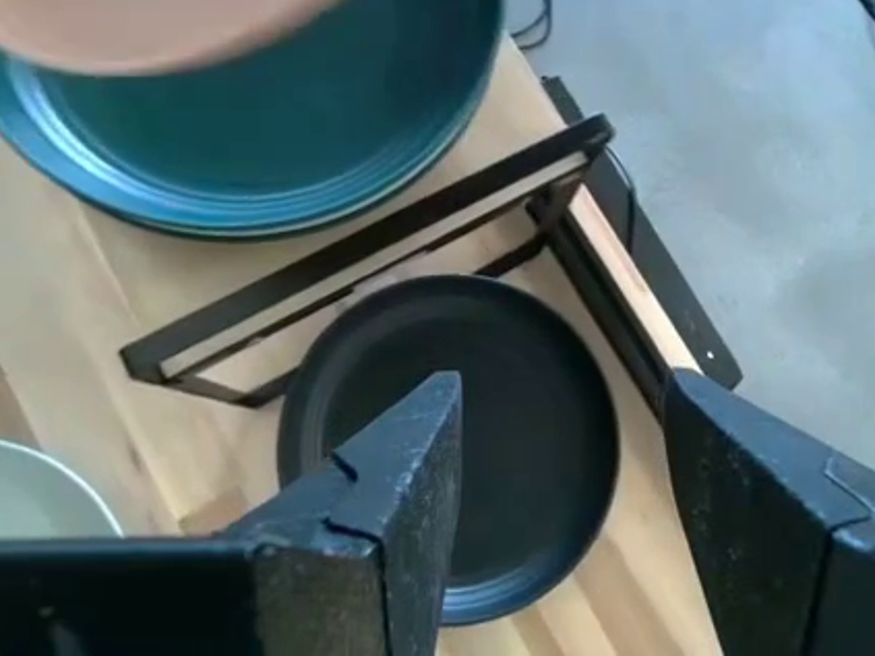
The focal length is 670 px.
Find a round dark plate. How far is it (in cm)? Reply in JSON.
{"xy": [251, 147], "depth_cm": 25.9}
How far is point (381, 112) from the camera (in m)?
0.262
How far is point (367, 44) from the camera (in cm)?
27.2
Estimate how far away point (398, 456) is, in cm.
7.4
